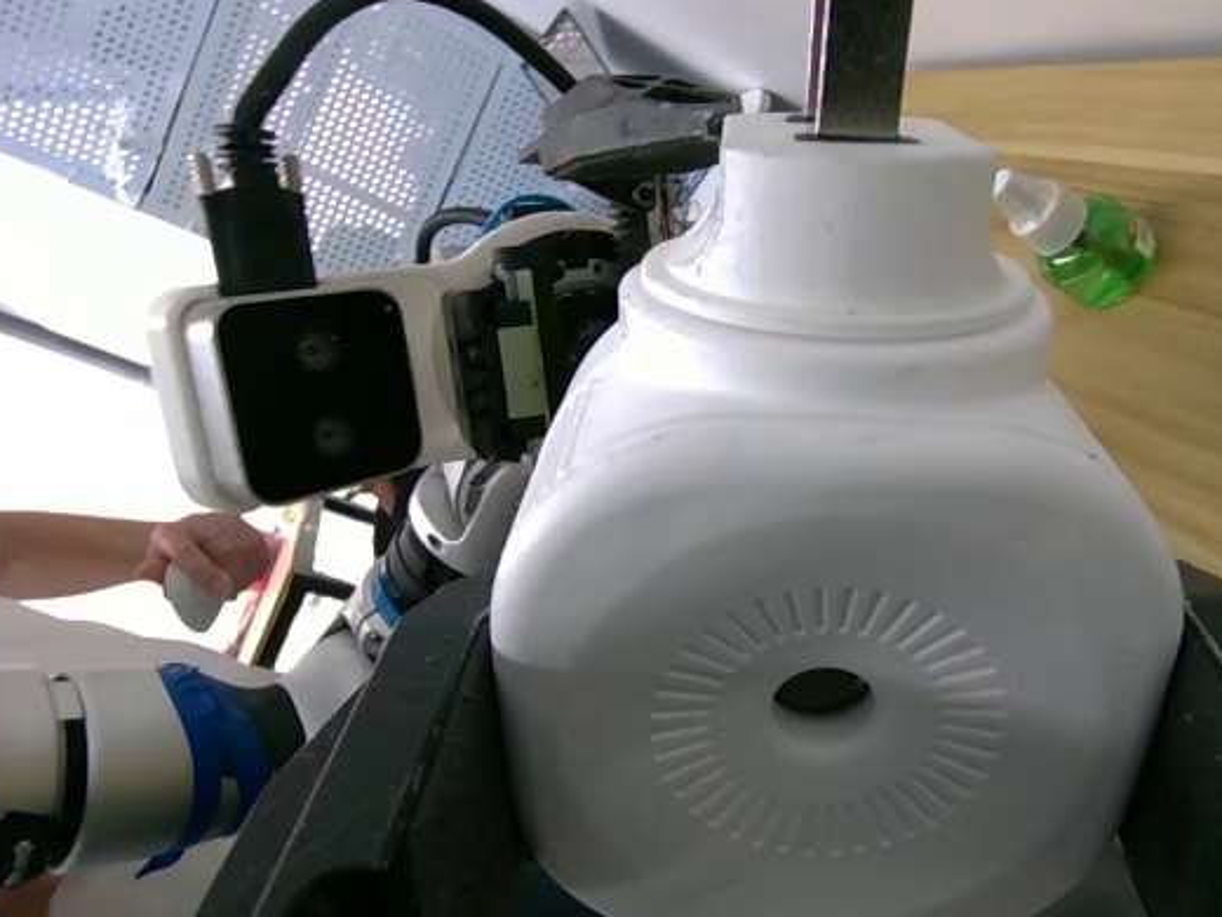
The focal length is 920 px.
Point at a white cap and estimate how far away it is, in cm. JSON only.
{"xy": [1046, 215], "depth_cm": 37.6}
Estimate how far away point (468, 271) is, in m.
0.194
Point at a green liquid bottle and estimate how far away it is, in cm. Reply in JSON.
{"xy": [1093, 248], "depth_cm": 38.3}
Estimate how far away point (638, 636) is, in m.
0.072
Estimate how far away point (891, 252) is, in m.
0.067
